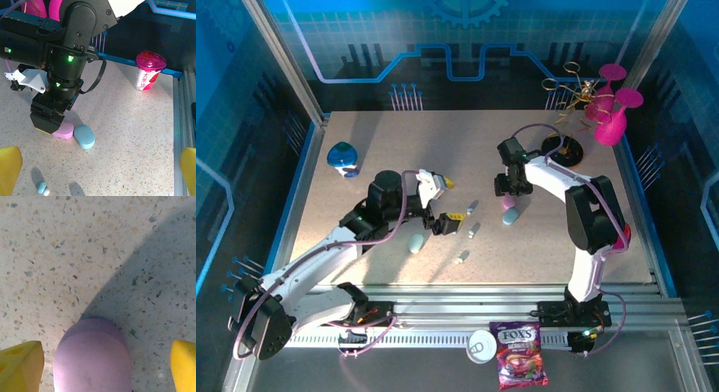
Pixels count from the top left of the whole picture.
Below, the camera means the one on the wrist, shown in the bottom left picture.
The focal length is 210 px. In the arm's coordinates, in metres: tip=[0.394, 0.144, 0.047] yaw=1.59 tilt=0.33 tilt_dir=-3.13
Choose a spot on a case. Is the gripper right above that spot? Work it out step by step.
Case: pixel (92, 362)
Going straight down, the gripper lands at: (106, 342)
Gap right in the image: about -0.007 m
Gap up in the image: about -0.008 m
Image right, in the arm's axes = (cos(yaw), sin(yaw)) = (cos(1.59), sin(1.59)) = (-0.019, 1.000)
Image up, in the arm's axes = (-sin(yaw), cos(yaw)) = (-1.000, -0.019)
Move = gap right * image right + gap up * image up = -0.007 * (-0.019, 1.000) + (-0.008) * (-1.000, -0.019) = (0.008, -0.007) m
New position = tip + move = (0.394, 0.144) + (0.008, -0.007) = (0.402, 0.137) m
Distance to move = sqrt(0.008^2 + (-0.007)^2) = 0.011 m
Lined up (within 0.02 m)? 0.011 < 0.02, so yes
